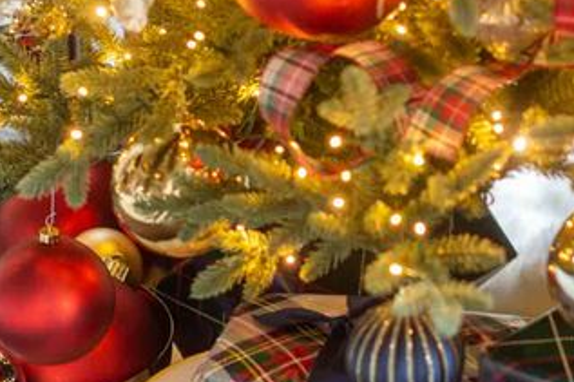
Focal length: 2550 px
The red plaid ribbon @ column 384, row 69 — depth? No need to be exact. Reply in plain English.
The z-distance from the camera to the red plaid ribbon @ column 384, row 69 is 1.8m.
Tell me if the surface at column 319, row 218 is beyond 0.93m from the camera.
Yes.
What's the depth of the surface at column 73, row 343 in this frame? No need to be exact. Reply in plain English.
The depth of the surface at column 73, row 343 is 2.1m.
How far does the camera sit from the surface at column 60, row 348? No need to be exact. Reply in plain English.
By my estimate, the surface at column 60, row 348 is 2.1m from the camera.
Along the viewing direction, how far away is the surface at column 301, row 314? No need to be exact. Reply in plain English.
The camera is separated from the surface at column 301, row 314 by 2.0m.
